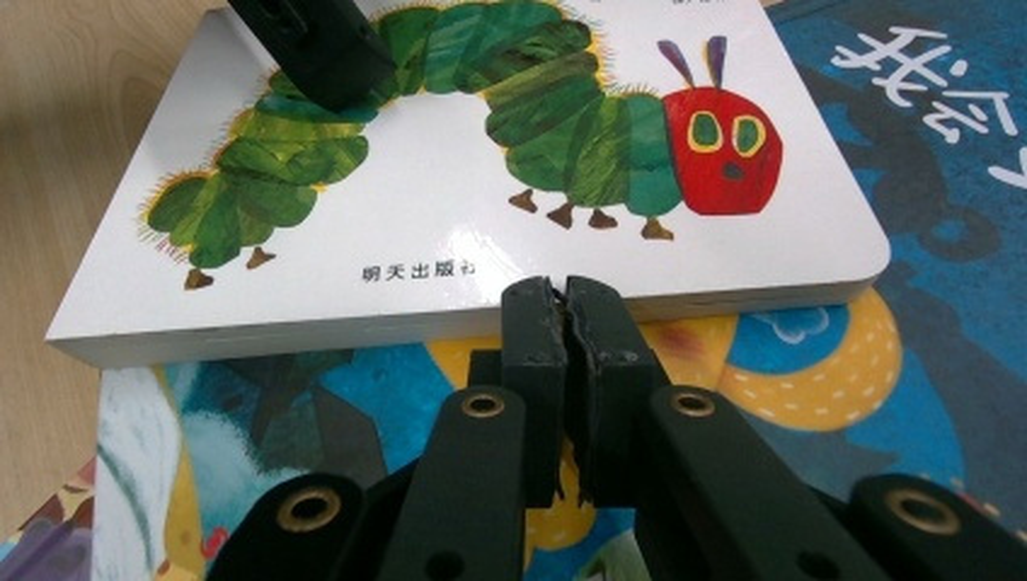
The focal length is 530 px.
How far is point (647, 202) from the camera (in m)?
0.104
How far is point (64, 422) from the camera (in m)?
0.151
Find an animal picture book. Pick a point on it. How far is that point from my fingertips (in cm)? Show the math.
Where the fingertips would meet: at (554, 321), depth ≈ 11.2 cm
Animal picture book: at (589, 139), depth ≈ 12.0 cm
Ahead = object depth - fingertip depth = 12.0 - 11.2 = 0.8 cm
Right of the fingertips ≈ 0.9 cm
Down from the fingertips ≈ -4.1 cm
Straight-line distance = √(ahead² + right² + down²) = √(0.8² + 0.9² + (-4.1)²) = 4.3 cm
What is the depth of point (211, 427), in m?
0.114
